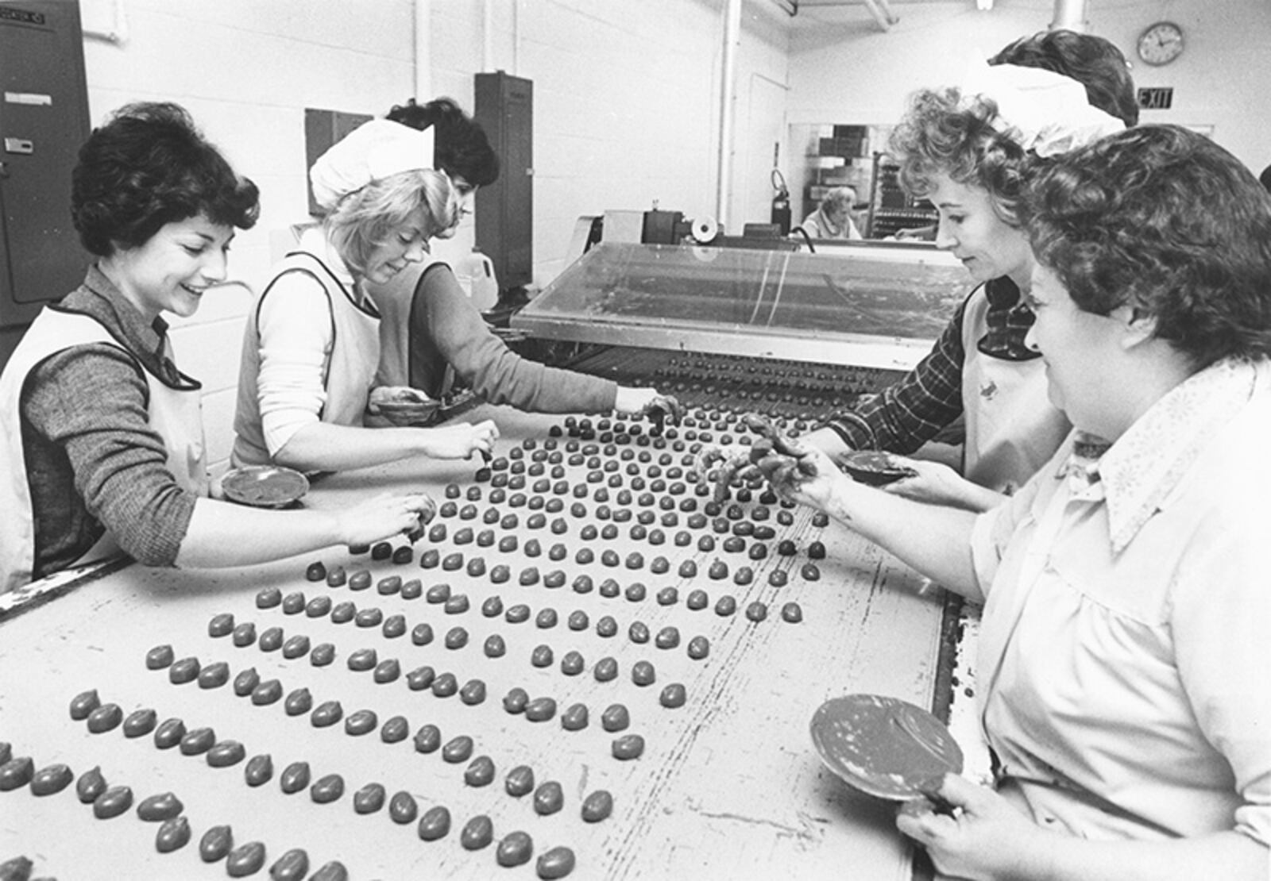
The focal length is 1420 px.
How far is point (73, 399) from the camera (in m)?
1.790
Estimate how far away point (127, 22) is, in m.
2.868
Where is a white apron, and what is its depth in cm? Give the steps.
Location: (1003, 412)
Opposite edges: (978, 292), (1021, 485)
Size in the image = sqrt((1021 - 978)^2 + (485 - 292)^2) = 198 px
Real size: about 29.5 cm
Depth = focal length * real size / size in the image = 1420 * 29.5 / 198 = 211.6 cm
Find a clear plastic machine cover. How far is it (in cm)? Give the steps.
Location: (754, 300)
Opposite edges: (529, 304), (956, 304)
Size in the image = 956 - 529 = 427 px
Real size: about 98.1 cm
Depth = focal length * real size / size in the image = 1420 * 98.1 / 427 = 326.2 cm
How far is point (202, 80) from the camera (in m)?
3.126
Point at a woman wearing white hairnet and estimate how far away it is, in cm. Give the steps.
Location: (340, 313)
Opposite edges: (307, 470), (391, 122)
Size in the image = sqrt((391 - 307)^2 + (470 - 122)^2) = 358 px
Real size: about 57.8 cm
Depth = focal length * real size / size in the image = 1420 * 57.8 / 358 = 229.3 cm
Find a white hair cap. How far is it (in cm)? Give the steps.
Location: (1040, 107)
Opposite edges: (966, 76), (1122, 129)
Size in the image = sqrt((1122 - 966)^2 + (129 - 76)^2) = 165 px
Real size: about 22.1 cm
Depth = focal length * real size / size in the image = 1420 * 22.1 / 165 = 190.2 cm
